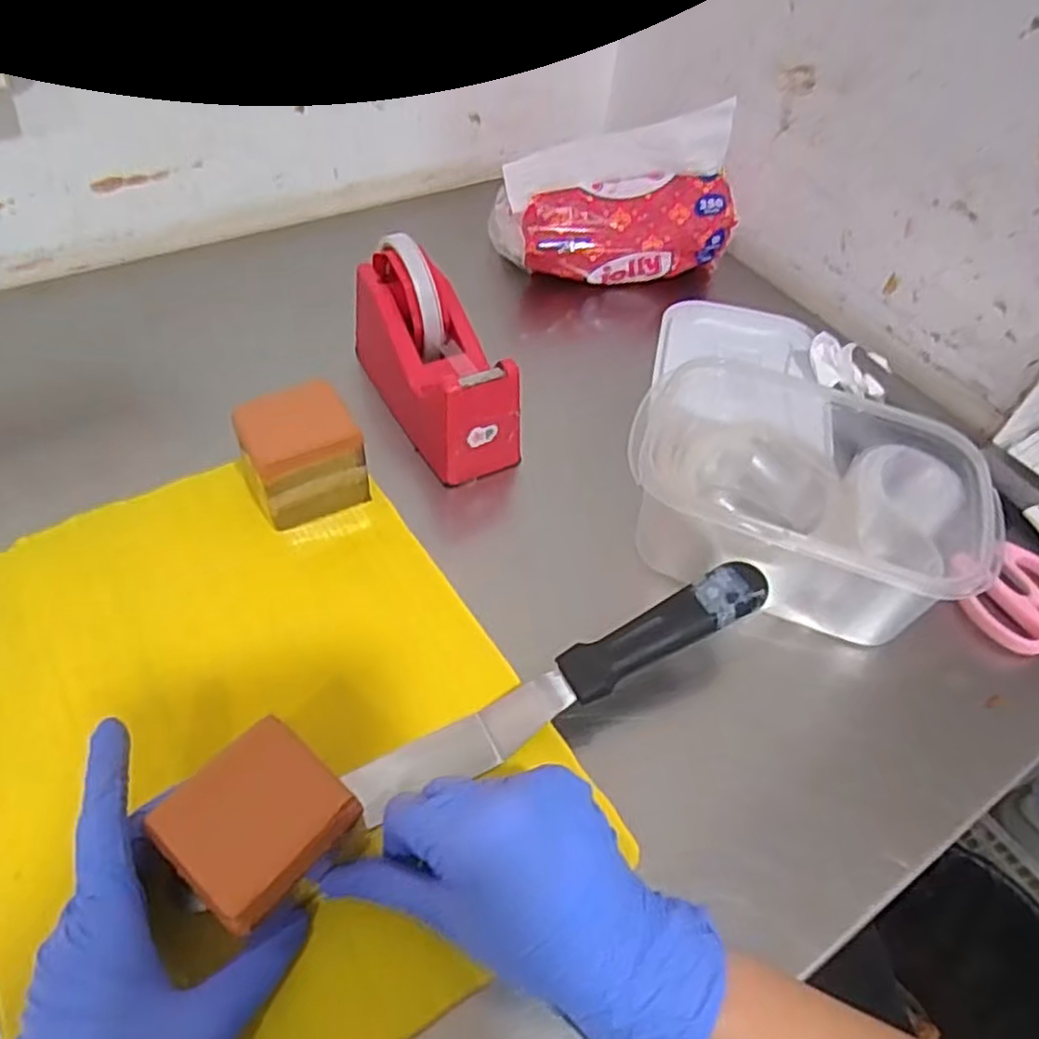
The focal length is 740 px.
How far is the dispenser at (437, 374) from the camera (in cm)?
49.2
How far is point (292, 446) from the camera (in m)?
0.418
